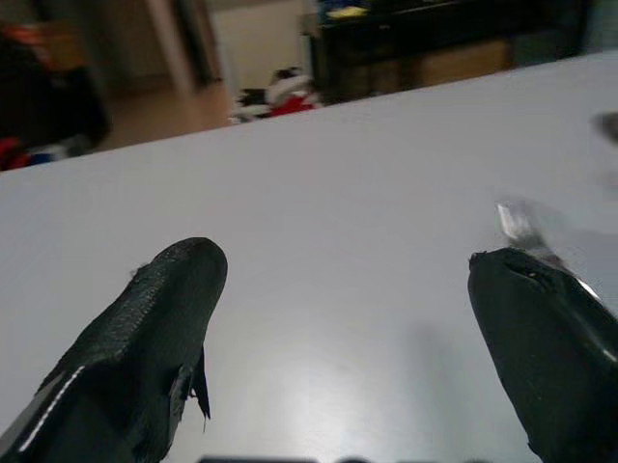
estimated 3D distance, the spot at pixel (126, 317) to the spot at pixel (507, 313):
7.5 centimetres
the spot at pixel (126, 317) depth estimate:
6.4 centimetres
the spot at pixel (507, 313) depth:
8.3 centimetres
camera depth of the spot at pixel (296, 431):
19.1 centimetres
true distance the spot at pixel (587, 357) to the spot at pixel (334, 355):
17.2 centimetres
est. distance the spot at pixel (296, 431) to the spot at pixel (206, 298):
13.3 centimetres
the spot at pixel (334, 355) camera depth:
22.4 centimetres
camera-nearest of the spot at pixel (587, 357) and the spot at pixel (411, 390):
the spot at pixel (587, 357)
